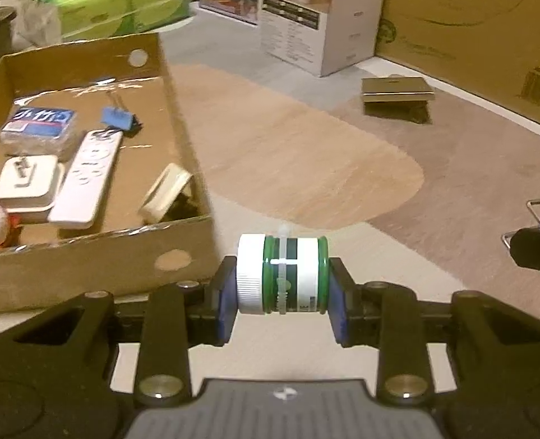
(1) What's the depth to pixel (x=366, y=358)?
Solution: 0.272 m, roughly.
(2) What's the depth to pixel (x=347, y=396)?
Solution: 0.062 m, roughly.
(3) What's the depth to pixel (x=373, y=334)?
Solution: 0.100 m, roughly.
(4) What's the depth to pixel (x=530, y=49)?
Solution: 0.454 m, roughly.
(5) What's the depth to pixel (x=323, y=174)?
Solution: 0.405 m, roughly.
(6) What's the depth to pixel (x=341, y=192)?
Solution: 0.389 m, roughly.
